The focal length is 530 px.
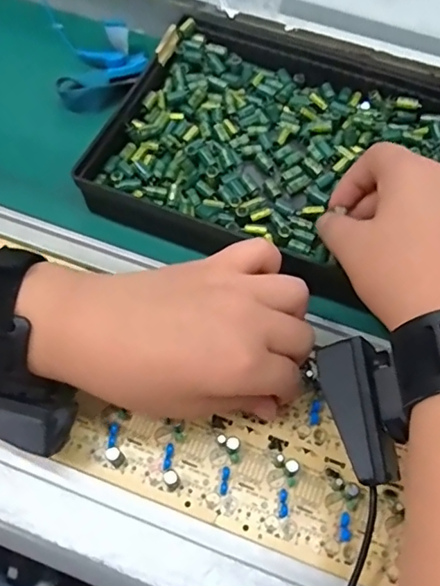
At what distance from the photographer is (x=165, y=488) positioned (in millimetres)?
294

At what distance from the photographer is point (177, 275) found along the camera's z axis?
0.899 feet

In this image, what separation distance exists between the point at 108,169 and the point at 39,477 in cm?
19.9

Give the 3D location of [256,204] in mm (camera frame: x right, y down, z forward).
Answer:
(24, -58, 360)

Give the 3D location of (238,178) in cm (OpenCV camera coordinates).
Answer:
(1.3, -7.6, 36.7)

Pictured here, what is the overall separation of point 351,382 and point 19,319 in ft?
0.511

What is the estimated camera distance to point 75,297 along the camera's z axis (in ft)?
0.863

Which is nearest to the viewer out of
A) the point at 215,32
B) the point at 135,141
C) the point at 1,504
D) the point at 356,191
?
the point at 1,504

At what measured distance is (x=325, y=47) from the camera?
15.43 inches

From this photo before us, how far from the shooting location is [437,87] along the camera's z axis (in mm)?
380

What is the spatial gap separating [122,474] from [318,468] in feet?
0.368

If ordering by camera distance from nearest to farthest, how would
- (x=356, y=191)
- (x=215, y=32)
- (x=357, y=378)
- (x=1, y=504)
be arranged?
(x=357, y=378)
(x=1, y=504)
(x=356, y=191)
(x=215, y=32)

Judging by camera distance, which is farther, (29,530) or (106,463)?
(106,463)

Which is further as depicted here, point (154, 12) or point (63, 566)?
point (154, 12)

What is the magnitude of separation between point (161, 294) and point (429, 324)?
126 mm

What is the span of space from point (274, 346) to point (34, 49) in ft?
1.176

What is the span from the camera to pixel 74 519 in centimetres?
27.6

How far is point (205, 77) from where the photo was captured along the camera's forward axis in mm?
406

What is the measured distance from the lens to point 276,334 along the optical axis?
263 millimetres

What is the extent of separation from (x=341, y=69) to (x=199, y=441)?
278 millimetres

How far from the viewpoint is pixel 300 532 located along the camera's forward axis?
282 mm

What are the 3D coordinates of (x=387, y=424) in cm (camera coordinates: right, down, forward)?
(7.5, 5.9, 23.3)
